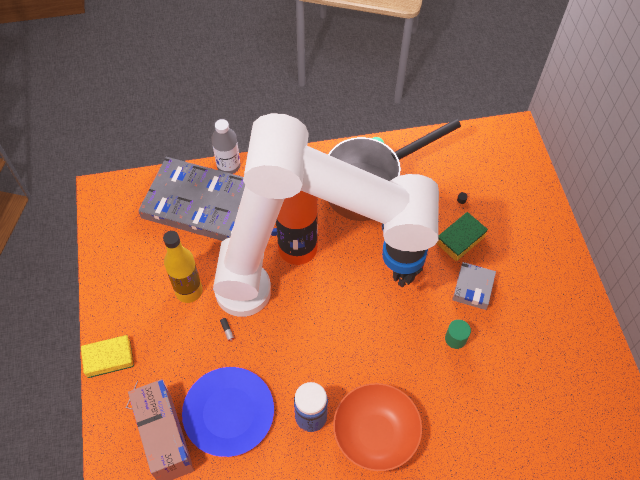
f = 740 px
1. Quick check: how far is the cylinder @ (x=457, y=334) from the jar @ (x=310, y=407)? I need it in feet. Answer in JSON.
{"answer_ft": 1.2}
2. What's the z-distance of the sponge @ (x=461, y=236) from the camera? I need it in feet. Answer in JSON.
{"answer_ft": 5.4}
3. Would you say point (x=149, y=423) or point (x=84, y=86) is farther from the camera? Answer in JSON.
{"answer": "point (x=84, y=86)"}
